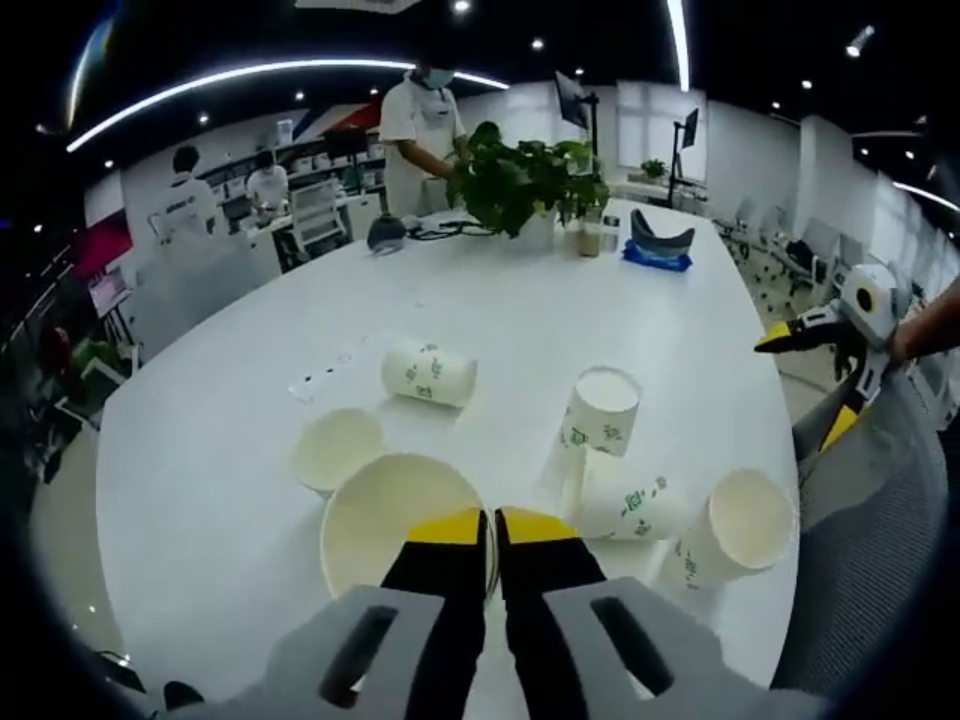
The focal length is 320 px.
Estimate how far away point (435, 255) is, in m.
0.79
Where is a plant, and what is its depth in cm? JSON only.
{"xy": [504, 183], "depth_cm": 60.4}
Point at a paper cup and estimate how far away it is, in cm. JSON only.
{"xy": [417, 371], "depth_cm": 31.5}
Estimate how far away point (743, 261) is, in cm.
300.7
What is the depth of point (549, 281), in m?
0.61
